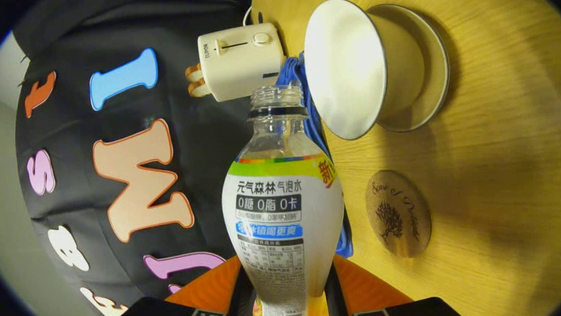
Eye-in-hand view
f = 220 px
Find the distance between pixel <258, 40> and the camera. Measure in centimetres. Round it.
Roughly 33 centimetres from the viewpoint.
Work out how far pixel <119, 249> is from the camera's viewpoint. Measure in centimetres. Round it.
Around 55 centimetres.
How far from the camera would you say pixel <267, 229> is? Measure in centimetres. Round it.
Depth: 8 centimetres.
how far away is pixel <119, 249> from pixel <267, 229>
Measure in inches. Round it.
~32 inches
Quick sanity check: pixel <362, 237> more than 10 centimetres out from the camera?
yes
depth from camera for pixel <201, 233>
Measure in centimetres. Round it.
Looks like 61 centimetres.
